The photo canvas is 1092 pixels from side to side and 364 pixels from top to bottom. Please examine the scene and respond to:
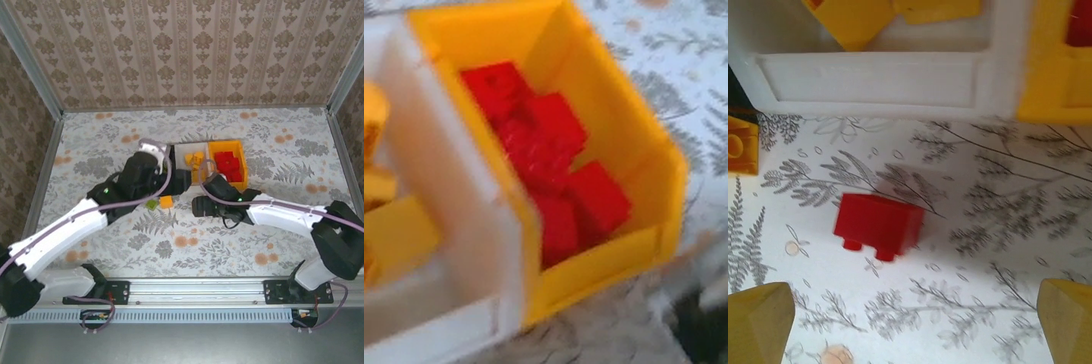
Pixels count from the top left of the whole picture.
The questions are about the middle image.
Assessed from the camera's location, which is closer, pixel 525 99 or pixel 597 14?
pixel 525 99

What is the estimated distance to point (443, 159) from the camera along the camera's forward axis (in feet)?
1.031

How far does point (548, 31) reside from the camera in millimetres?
407

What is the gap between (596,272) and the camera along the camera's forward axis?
34.7cm

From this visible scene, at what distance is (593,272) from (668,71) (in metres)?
0.245

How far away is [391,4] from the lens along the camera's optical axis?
439mm

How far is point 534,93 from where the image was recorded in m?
0.433

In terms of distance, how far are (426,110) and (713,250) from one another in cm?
17.3

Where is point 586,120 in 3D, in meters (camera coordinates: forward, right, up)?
(0.404, 0.025, 0.039)

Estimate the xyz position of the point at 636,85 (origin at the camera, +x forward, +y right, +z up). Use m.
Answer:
(0.506, 0.070, 0.077)

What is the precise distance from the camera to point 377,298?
32.1cm

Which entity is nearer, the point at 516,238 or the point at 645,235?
the point at 516,238

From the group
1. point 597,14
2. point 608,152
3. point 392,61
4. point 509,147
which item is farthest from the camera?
point 597,14

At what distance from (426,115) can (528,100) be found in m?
0.099

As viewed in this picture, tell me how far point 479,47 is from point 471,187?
0.403 feet

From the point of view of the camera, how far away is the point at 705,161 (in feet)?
1.617

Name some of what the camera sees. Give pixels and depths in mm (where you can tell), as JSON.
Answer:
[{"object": "orange bin", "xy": [620, 115], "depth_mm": 382}, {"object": "white bin", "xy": [406, 330]}]

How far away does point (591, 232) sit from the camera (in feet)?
1.234
